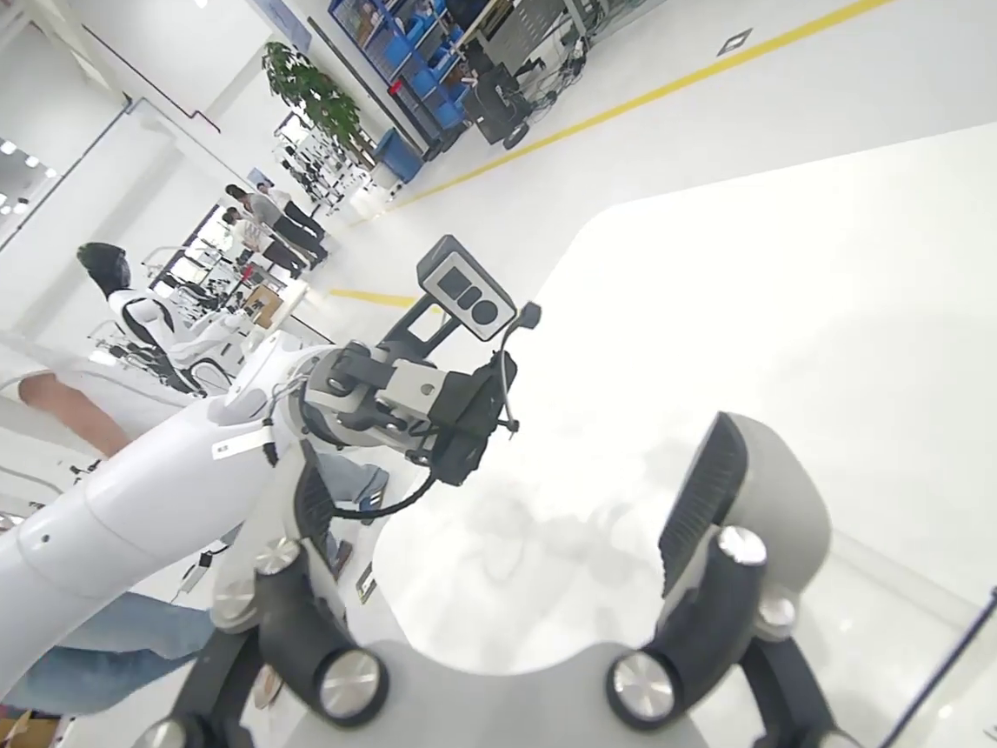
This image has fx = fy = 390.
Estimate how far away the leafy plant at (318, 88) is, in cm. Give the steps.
True size ~ 49.5 cm
Opposite edges: (300, 110), (328, 77)
Apparent size = sqrt((328 - 300)**2 + (110 - 77)**2) = 43 px
Distance = focal length * true size / apparent size = 390 * 49.5 / 43 = 449.0 cm
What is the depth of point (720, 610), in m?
0.066
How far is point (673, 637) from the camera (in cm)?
6.5
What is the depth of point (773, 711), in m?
0.067
